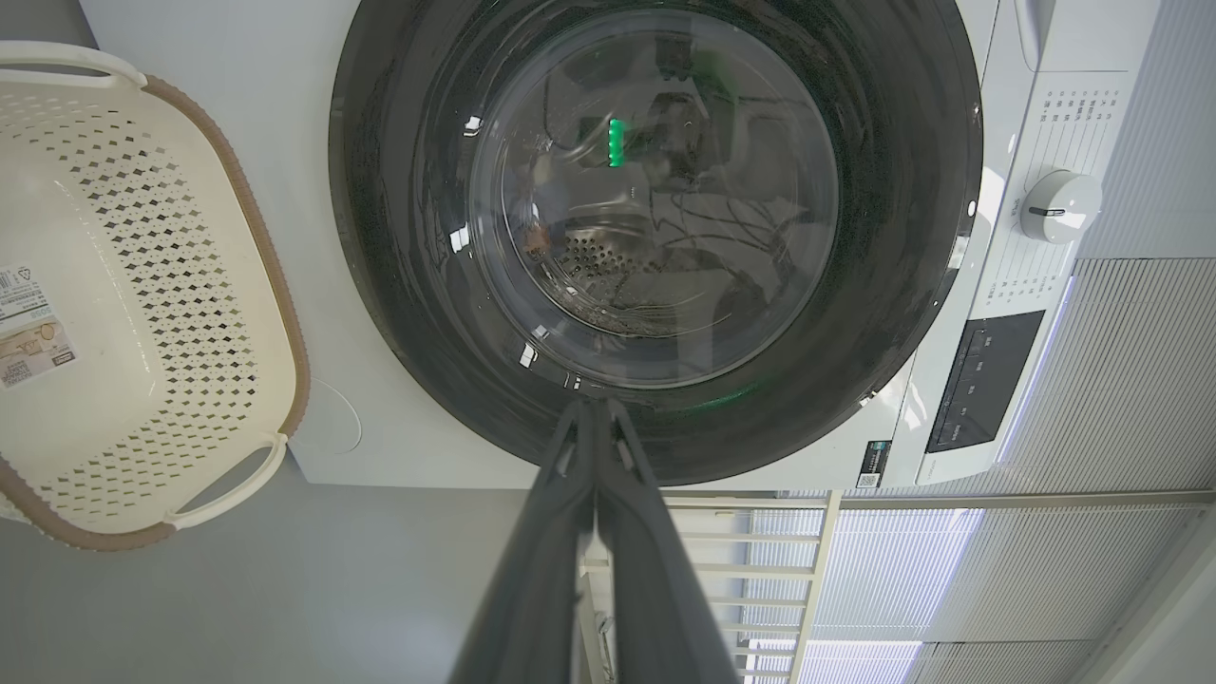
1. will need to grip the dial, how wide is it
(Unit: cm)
5.1
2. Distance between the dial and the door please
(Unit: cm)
12.3
